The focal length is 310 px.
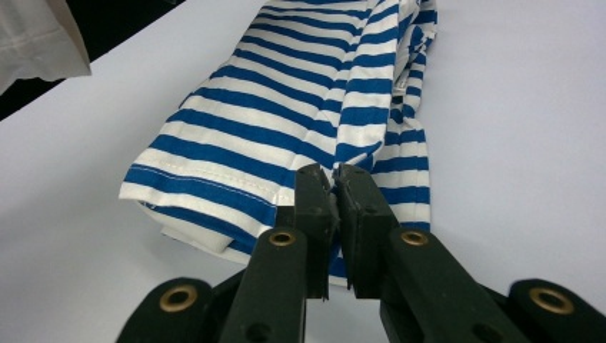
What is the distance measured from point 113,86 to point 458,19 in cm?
33.7

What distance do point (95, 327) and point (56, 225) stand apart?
9.8 centimetres

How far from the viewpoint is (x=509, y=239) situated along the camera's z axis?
0.118 m

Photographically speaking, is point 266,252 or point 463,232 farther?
point 463,232

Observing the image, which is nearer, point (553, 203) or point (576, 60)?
point (553, 203)

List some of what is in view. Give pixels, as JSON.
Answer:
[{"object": "cloth", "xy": [286, 122]}]

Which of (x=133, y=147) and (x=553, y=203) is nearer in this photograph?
(x=553, y=203)

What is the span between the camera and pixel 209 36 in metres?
0.349

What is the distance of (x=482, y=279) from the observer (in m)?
0.113

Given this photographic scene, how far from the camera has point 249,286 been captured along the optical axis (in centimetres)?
5.8

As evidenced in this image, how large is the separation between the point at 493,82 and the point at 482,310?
0.540 ft

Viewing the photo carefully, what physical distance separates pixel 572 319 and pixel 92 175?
0.897 feet

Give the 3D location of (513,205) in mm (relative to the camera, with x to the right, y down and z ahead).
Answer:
(87, 14, 126)

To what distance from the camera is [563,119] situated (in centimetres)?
14.5

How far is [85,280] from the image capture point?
166 mm

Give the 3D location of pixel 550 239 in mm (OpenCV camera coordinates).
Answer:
(92, 25, 114)

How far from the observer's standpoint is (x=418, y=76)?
19.3 centimetres

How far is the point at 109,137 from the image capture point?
262 millimetres
